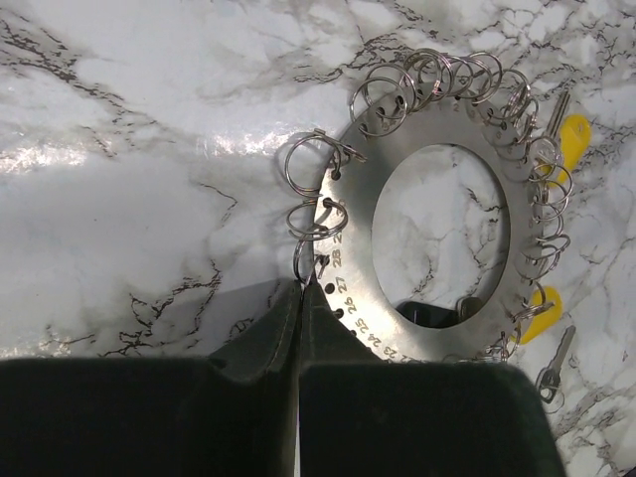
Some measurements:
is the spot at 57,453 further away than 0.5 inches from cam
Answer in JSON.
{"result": true}
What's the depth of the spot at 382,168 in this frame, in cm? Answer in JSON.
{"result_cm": 16.6}
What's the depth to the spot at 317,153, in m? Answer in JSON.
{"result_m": 0.153}
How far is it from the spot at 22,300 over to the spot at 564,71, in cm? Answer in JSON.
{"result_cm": 27.4}
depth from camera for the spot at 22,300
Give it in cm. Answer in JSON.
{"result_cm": 11.4}
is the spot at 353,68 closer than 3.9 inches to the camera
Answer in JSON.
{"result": false}
